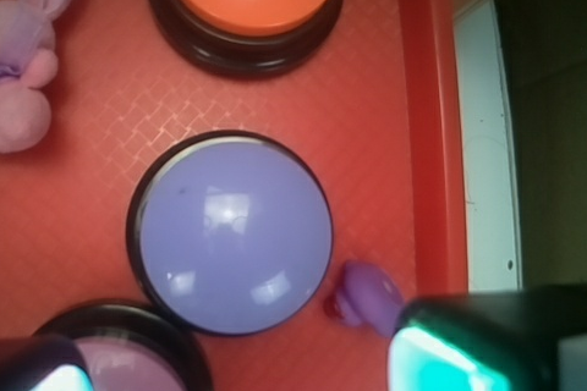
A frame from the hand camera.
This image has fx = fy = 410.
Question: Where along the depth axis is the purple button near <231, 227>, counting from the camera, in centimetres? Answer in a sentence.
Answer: The camera is 14.6 cm from the purple button near <231, 227>.

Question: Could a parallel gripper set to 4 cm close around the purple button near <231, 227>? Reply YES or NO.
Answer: NO

